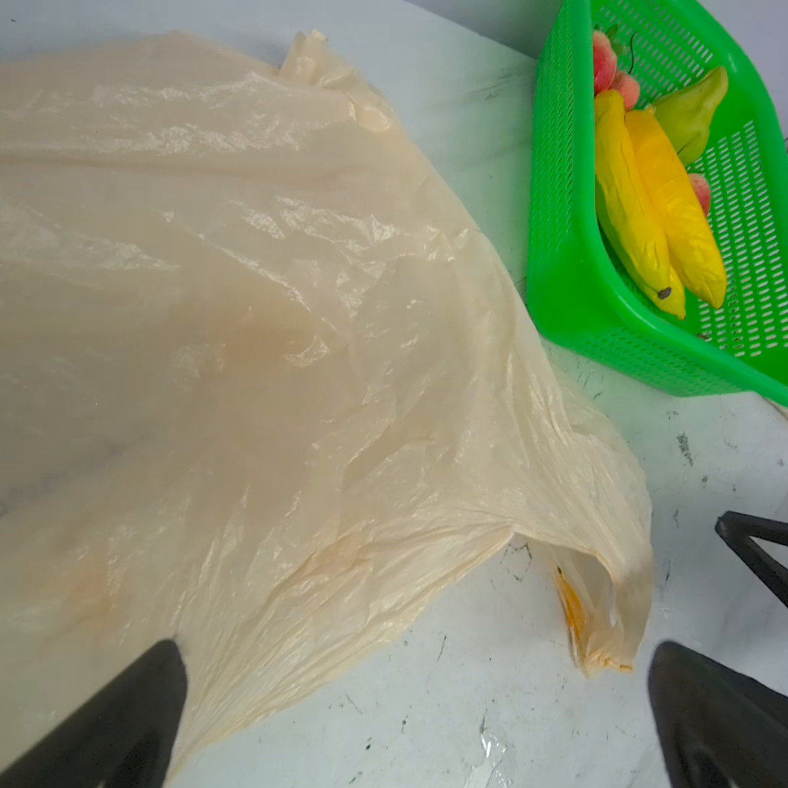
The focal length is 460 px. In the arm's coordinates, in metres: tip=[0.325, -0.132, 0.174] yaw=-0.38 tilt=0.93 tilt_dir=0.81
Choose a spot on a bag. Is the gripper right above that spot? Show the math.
Bag: at (166, 381)
Where the gripper would land: (282, 634)
Error right in the picture ≈ -0.064 m
Error up in the picture ≈ 0.103 m
Picture right, in the arm's axes = (cos(yaw), sin(yaw)) = (cos(-0.38), sin(-0.38)) = (0.929, -0.371)
Picture up, in the arm's axes = (-sin(yaw), cos(yaw)) = (0.371, 0.929)
Move = error right × picture right + error up × picture up = -0.064 × (0.929, -0.371) + 0.103 × (0.371, 0.929) = (-0.021, 0.119) m
Target = tip + move = (0.325, -0.132) + (-0.021, 0.119) = (0.304, -0.013) m
Distance to move = √((-0.021)² + 0.119²) = 0.121 m
Lined up (within 0.02 m)? 0.121 ≥ 0.02, so no
